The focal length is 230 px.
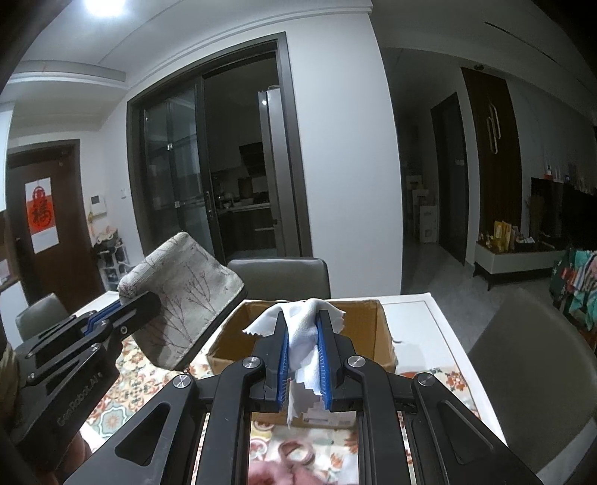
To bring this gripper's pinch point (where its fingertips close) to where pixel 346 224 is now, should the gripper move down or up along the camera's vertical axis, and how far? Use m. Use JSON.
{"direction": "up", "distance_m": 0.233}

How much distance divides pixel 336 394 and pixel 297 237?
1.509 m

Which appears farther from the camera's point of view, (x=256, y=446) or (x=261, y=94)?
(x=261, y=94)

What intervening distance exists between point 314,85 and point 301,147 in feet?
1.390

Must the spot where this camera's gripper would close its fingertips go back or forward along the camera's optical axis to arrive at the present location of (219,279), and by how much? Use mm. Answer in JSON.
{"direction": "forward", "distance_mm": 44}

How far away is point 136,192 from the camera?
159.8cm

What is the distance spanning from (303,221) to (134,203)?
1.533m

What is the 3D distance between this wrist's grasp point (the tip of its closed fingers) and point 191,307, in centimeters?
8.4

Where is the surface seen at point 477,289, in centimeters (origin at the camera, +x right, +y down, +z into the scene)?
(171.1, 31.6, 175.4)

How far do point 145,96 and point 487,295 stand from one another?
3.590 metres

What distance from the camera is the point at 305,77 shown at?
110.3 cm

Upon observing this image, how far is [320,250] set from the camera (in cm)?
147.0

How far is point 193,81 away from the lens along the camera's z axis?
1286 millimetres

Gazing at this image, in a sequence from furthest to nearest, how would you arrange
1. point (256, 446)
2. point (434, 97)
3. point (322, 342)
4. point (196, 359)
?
point (434, 97) > point (196, 359) > point (256, 446) > point (322, 342)

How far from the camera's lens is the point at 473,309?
4.905ft

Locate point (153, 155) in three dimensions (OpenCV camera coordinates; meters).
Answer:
(-1.298, -0.889, 1.555)

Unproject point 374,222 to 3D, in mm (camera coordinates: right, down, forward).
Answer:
(441, -208, 1348)

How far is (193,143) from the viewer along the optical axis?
4.830 feet

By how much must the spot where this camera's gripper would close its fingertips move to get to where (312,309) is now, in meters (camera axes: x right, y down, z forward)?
(0.005, -0.008, -0.006)

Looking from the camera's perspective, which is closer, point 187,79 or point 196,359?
point 196,359

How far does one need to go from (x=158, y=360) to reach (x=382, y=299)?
59.3 centimetres

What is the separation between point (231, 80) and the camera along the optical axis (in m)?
1.725

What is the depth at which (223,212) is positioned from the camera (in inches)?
136.19

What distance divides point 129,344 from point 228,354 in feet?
1.450

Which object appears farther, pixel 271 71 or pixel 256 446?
pixel 271 71

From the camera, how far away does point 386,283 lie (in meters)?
1.466

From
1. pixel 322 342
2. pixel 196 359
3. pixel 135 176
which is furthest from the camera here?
pixel 135 176
